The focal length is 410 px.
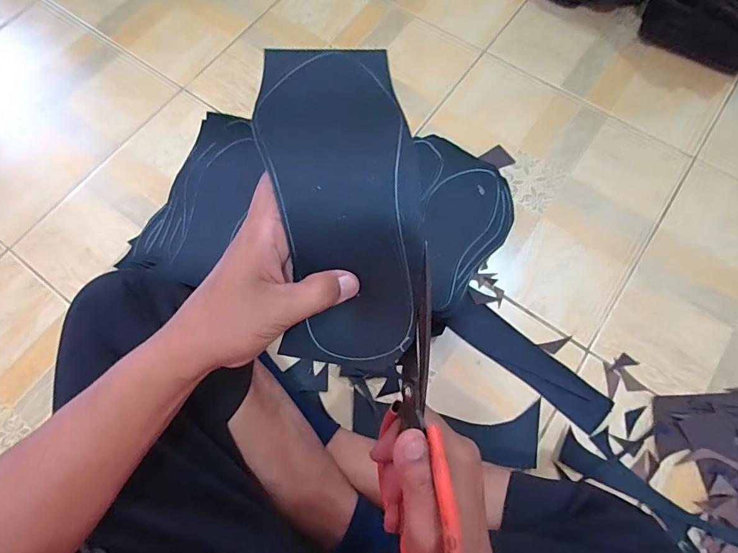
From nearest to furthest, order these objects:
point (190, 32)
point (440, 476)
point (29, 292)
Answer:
point (440, 476), point (29, 292), point (190, 32)

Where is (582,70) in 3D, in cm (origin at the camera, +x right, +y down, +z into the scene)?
(38.3, -37.5, 79.9)

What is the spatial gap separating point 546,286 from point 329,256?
19.14 inches

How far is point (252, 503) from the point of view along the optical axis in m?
0.378

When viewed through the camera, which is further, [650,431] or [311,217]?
[650,431]

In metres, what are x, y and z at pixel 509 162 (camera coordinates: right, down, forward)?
(0.232, -0.191, 0.724)

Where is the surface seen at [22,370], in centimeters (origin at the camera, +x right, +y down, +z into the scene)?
(-51.3, 13.9, 56.3)

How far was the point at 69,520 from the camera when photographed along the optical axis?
9.43 inches

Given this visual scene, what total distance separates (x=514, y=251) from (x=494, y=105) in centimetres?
27.7

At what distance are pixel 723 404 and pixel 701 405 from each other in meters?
0.030

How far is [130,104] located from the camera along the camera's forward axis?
69.6 cm

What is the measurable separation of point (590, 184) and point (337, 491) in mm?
617

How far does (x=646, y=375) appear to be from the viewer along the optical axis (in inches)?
24.38

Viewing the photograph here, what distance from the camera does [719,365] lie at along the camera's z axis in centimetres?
63.3

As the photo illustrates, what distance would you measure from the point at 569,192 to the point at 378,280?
56.2cm

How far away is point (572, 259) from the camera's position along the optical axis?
67.7cm

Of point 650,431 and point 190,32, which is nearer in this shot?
point 650,431

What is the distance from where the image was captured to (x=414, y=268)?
266 millimetres

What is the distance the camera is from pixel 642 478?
57.0 cm

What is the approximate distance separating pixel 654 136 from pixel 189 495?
0.882 meters

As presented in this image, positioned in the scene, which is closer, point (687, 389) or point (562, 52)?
point (687, 389)

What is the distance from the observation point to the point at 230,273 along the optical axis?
9.68 inches

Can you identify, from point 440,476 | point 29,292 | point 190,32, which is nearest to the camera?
point 440,476
